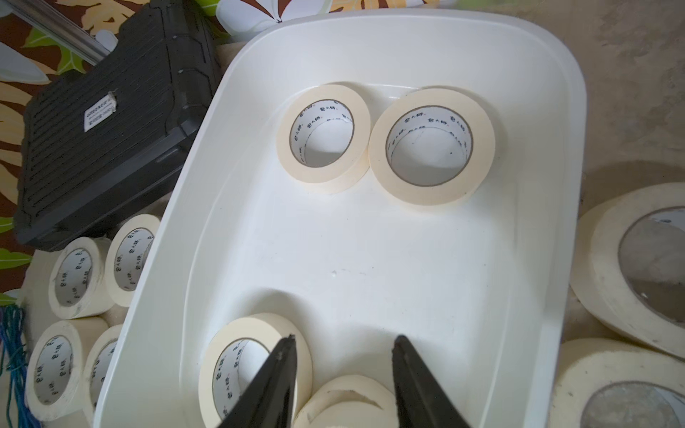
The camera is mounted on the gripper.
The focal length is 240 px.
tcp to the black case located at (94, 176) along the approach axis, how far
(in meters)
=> 0.248 meters
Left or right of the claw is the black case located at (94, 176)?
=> Left
